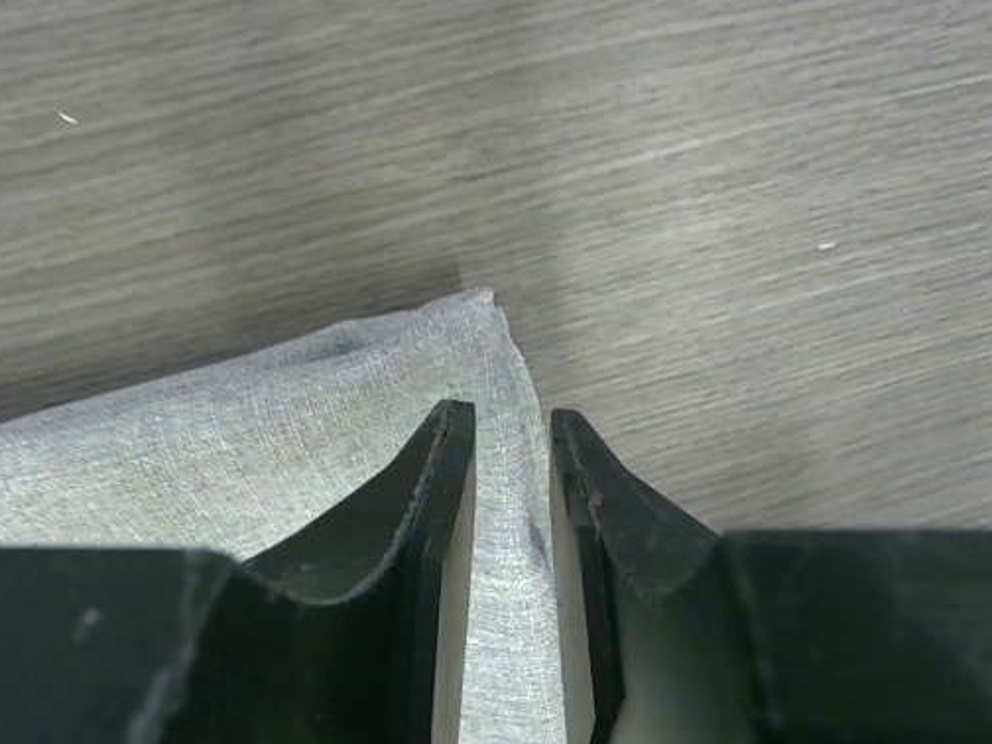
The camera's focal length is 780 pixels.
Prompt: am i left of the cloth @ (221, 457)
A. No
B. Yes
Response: A

